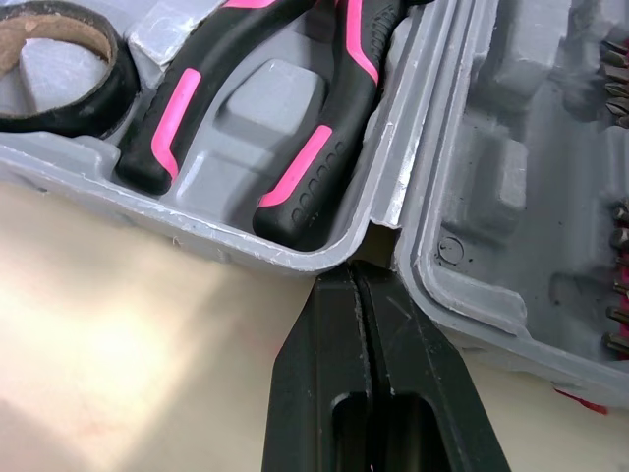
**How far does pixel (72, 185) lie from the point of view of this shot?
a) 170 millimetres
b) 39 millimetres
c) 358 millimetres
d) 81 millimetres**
d)

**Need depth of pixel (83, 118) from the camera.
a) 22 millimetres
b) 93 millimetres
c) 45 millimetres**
b)

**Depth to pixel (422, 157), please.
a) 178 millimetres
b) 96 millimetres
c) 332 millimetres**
b)

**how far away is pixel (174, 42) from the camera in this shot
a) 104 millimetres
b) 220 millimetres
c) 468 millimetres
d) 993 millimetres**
a)

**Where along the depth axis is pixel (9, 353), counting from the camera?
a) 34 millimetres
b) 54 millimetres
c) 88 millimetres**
c)

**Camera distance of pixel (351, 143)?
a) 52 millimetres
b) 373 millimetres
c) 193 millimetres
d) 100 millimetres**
d)

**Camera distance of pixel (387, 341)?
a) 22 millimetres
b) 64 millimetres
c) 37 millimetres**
b)

